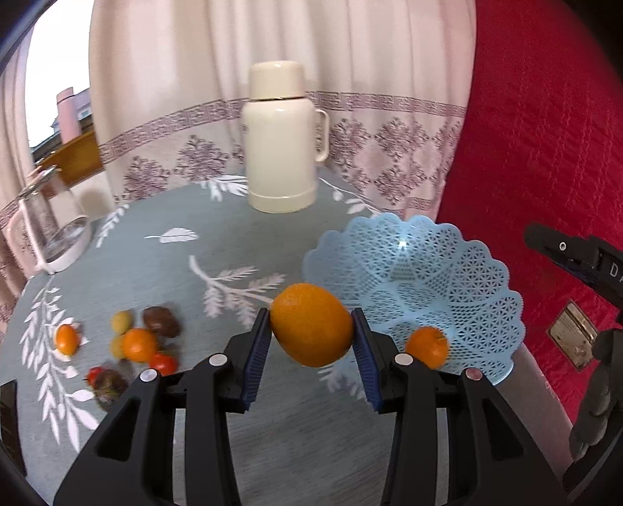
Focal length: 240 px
Q: If the large orange at (312, 325) and the red tomato at (163, 362) were lined up directly in front of the lens without changing how far each is from it, which would be at least partly hidden, the large orange at (312, 325) or the red tomato at (163, 362)?
(a) the red tomato
(b) the large orange
A: (a)
Q: A speaker who always confuses left and right asks for 'the left one' of the brown fruit at (159, 318) and the large orange at (312, 325) in this picture. Which do they actually want, the brown fruit at (159, 318) or the large orange at (312, 325)?
(a) the brown fruit
(b) the large orange
A: (b)
Q: To make the centring error on the red tomato at (163, 362) worse, should the camera be rotated left or right?
(a) right
(b) left
A: (a)
Q: Should a centred tool travel away from or towards the right side of the frame to grab the red tomato at (163, 362)?
(a) towards
(b) away from
A: (b)
Q: In a depth visualization where nearer surfaces are drawn brighter, which would appear brighter, the large orange at (312, 325) or the brown fruit at (159, 318)?
(a) the large orange
(b) the brown fruit
A: (a)
Q: Which horizontal direction in the image must a gripper holding the large orange at (312, 325) go to deliver it to the brown fruit at (159, 318), left or right?
(a) right
(b) left
A: (b)
